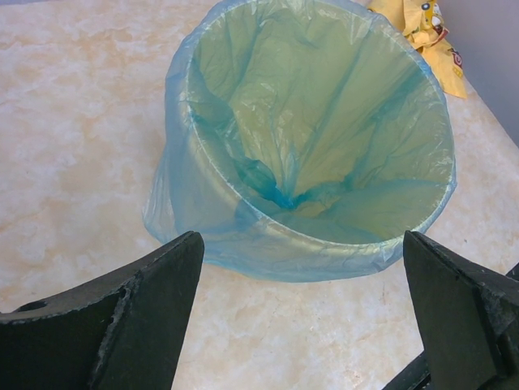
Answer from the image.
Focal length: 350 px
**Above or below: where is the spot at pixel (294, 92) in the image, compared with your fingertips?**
Above.

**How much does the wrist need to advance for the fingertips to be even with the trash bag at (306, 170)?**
24.8 centimeters.

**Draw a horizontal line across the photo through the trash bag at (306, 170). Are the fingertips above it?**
No.

